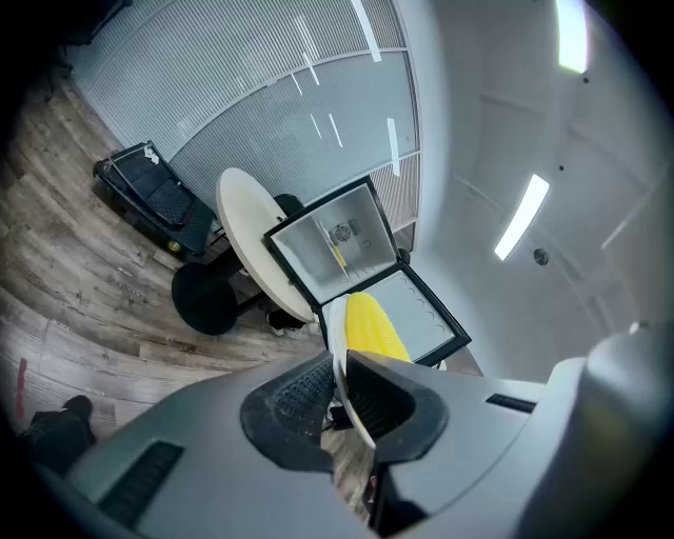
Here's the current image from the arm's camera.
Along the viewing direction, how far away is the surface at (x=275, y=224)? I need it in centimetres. 83.9 centimetres
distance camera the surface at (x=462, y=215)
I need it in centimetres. 238.6 centimetres
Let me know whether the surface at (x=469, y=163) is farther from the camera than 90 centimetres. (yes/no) yes
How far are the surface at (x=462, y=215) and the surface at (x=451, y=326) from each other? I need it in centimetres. 298.2 centimetres
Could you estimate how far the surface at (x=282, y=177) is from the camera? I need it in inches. 49.6 inches
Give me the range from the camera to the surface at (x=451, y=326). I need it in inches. 16.9 inches
